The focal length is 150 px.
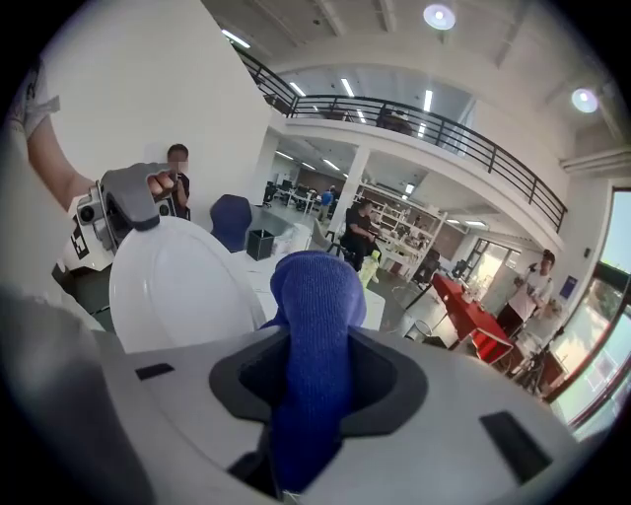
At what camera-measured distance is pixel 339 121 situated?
8.864 feet

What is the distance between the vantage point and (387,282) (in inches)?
107.68

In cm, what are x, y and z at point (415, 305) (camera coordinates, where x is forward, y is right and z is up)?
(226.1, 170.0, -91.0)

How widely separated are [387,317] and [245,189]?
2730 millimetres

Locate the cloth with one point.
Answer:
[317, 297]

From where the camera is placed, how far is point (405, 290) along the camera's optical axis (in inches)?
105.86

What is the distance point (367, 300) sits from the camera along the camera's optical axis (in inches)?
25.70

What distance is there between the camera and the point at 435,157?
2.136 meters

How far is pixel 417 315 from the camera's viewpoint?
79.01 inches

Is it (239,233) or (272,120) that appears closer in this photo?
(239,233)

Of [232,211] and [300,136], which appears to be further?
[300,136]

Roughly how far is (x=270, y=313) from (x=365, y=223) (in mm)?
2120

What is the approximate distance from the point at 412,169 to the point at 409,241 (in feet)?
6.200

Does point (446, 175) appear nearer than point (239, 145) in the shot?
No

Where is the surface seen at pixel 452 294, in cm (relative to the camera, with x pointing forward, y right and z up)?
(119.4, 137.0, -42.1)

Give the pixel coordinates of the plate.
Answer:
[173,287]

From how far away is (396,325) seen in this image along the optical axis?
165.3cm

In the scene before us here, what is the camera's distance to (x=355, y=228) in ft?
7.033

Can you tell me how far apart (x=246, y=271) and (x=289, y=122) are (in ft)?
14.819
